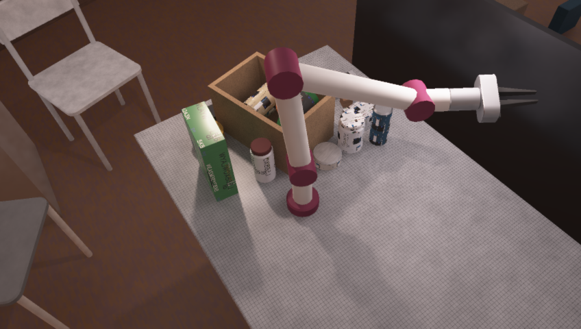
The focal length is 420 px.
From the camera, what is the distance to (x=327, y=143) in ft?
3.994

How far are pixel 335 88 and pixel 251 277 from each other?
0.492 m

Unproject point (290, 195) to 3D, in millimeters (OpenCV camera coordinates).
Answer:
(-1, 82, 1110)

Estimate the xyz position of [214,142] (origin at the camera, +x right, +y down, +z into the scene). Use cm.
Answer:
(-17.7, -5.2, 98.8)

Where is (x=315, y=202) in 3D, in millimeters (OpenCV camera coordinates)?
(65, 98, 1093)

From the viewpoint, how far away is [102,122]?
2610mm

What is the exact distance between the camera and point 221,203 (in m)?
1.148

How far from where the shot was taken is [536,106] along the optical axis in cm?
110.8

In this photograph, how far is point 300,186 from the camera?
1009 millimetres

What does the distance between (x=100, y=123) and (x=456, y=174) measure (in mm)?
2188

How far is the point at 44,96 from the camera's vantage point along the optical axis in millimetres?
2091

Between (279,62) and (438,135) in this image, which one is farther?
(438,135)

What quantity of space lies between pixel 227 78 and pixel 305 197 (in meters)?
0.427

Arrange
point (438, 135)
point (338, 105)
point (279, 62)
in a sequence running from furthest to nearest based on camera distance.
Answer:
point (338, 105), point (438, 135), point (279, 62)

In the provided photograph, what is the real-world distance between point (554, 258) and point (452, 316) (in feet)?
0.992

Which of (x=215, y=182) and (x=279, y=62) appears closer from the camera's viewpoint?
(x=279, y=62)

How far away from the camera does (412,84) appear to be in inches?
37.63

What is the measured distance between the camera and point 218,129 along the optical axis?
1013 millimetres

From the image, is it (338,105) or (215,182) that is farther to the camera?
(338,105)

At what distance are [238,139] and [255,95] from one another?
15.2 cm

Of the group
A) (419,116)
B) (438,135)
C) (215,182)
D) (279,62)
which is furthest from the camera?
(438,135)

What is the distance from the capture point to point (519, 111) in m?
1.158

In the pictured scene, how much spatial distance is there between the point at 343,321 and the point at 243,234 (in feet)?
1.069
